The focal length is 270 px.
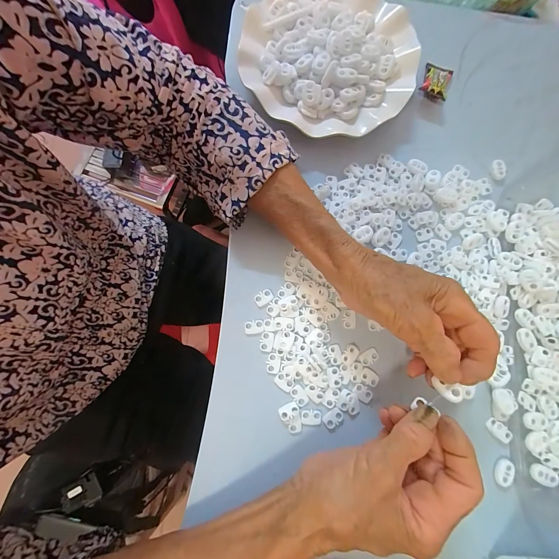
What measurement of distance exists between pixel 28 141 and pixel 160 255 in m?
0.231

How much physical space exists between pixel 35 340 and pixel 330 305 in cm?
25.8

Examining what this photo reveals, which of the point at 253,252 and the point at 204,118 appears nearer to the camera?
the point at 204,118

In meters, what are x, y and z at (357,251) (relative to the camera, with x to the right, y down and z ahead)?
(0.060, -0.021, 0.205)

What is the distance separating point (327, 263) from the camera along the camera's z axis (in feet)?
0.716

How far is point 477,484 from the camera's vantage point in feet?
0.555

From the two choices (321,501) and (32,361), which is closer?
(321,501)

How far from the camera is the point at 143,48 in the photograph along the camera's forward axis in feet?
0.670

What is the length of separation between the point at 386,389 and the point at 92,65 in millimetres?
337

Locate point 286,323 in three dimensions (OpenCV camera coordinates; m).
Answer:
(0.007, 0.042, 0.257)

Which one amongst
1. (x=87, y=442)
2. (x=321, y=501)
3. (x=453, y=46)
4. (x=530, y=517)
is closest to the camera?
(x=321, y=501)

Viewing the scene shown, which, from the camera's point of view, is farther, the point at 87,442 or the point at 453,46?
the point at 87,442

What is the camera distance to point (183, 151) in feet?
0.823

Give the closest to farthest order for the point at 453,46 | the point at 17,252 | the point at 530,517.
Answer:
the point at 17,252 → the point at 530,517 → the point at 453,46

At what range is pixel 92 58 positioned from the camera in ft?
0.565

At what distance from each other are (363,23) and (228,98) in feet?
0.624

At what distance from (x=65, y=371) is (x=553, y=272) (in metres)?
0.512

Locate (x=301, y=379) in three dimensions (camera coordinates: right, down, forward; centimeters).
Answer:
(2.1, 9.3, 25.1)

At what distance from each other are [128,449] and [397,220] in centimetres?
49.2

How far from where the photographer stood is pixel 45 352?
0.787 ft

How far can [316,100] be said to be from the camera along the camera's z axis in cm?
27.2

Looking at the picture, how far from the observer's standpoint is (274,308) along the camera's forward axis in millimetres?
262

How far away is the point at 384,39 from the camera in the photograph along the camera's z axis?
0.291m
